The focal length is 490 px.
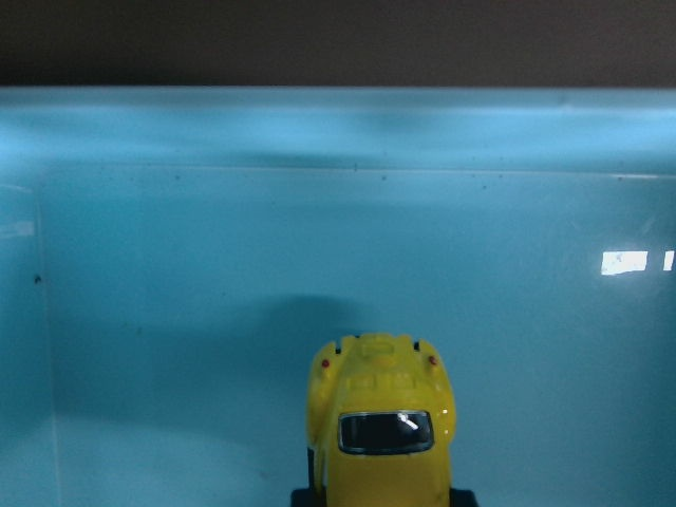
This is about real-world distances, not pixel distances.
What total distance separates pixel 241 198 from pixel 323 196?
3.3cm

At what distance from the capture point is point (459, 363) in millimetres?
196

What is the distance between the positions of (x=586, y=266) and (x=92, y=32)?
21.0 centimetres

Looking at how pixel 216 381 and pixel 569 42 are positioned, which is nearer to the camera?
pixel 569 42

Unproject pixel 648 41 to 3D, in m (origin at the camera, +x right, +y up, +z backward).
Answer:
(0.111, 0.076, -0.175)

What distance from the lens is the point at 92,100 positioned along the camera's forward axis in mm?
111

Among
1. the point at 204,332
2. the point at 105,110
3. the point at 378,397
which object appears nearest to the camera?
the point at 105,110

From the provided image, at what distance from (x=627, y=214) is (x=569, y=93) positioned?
9.1 cm

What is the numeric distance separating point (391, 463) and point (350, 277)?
8.0 cm

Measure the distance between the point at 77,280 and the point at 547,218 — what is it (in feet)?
0.621

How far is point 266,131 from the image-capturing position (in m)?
0.129

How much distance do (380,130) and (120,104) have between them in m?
0.061

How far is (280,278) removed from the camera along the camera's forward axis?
19.6cm

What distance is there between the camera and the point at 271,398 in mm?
202

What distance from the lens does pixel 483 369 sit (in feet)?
0.640

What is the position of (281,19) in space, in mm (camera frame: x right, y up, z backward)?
(-22, 87, -183)

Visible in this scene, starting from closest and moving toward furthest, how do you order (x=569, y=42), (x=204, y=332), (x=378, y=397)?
(x=378, y=397) → (x=569, y=42) → (x=204, y=332)

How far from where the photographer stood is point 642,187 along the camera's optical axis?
181 mm

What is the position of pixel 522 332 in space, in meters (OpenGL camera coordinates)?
(0.072, -0.032, -0.192)

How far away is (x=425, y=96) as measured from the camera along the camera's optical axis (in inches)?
3.92

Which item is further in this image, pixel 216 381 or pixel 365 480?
pixel 216 381

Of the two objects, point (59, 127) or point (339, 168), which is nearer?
point (59, 127)

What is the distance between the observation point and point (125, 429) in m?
0.208
